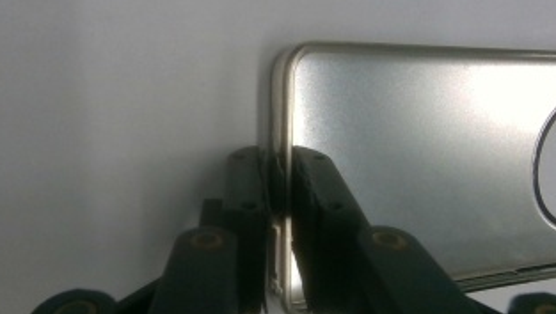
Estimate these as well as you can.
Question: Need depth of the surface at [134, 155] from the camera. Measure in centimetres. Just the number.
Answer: 9.6

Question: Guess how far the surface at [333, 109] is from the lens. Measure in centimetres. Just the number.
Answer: 11.5

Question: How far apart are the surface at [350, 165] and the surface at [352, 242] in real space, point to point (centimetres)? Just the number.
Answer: 5.6

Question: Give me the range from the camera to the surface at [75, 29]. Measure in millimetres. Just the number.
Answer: 86

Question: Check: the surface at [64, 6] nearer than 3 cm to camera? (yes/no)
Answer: No

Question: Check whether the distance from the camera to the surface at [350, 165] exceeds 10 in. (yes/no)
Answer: No

